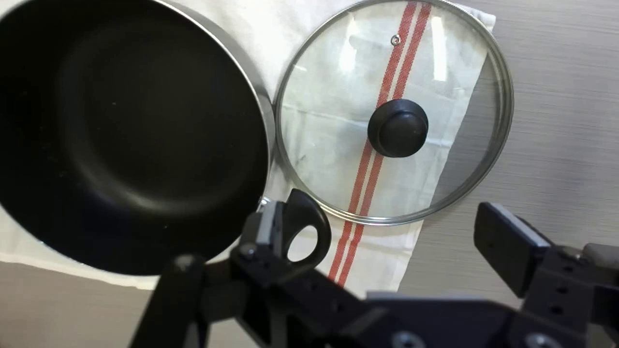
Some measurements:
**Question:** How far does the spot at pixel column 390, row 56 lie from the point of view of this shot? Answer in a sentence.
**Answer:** The spot at pixel column 390, row 56 appears at a camera distance of 0.358 m.

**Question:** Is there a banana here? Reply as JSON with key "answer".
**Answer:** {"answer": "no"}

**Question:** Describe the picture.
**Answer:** A dark-lined pot and a round glass lid with a black knob rest on a white cloth with red stripes on a grey surface, with parts of a black gripper at the bottom.

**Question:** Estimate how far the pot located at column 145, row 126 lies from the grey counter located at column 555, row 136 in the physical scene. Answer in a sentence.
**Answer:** The grey counter located at column 555, row 136 and the pot located at column 145, row 126 are 0.448 m apart.

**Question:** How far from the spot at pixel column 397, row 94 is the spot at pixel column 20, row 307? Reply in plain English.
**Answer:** Straight-line distance, the spot at pixel column 20, row 307 to the spot at pixel column 397, row 94: 0.558 m.

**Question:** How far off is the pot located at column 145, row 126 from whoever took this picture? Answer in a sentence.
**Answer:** In this image, the depth of the pot located at column 145, row 126 is roughly 0.387 m.

